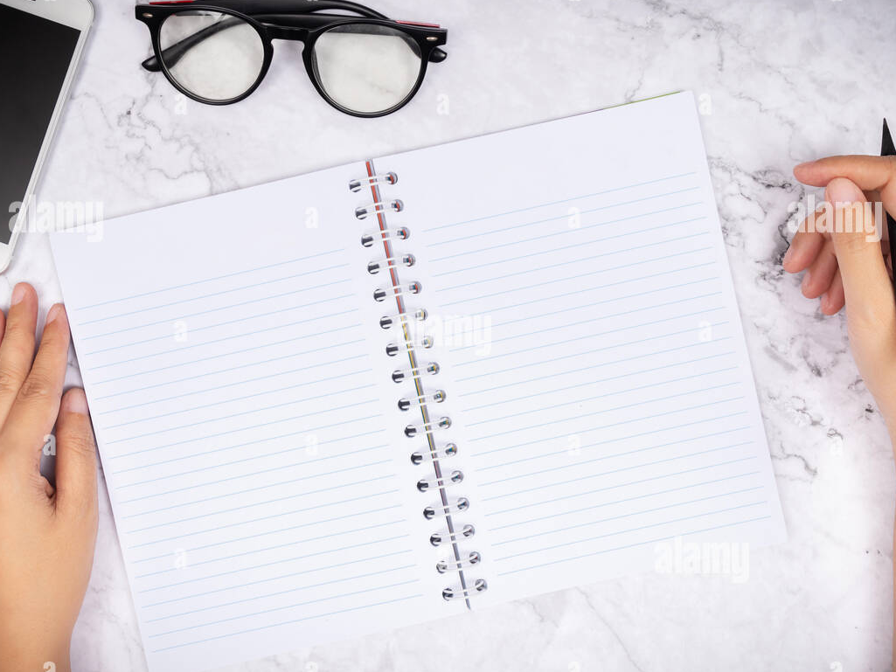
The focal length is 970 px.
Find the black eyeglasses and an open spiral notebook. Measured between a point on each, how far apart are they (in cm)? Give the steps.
Black eyeglasses: at (327, 38), depth ≈ 44.6 cm
Open spiral notebook: at (416, 383), depth ≈ 45.6 cm
Offset in the image plane ≈ 16.4 cm
Depth offset = 45.6 - 44.6 = 1.0 cm
Straight-line distance = √(offset in the image plane² + depth offset²) = √(16.4² + 1.0²) = 16.4 cm
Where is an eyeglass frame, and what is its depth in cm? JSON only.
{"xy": [291, 28], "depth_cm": 44.3}
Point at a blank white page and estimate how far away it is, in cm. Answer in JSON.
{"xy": [247, 424], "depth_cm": 45.7}
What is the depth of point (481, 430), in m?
0.456
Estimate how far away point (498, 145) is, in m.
0.455
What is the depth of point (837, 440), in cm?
45.7
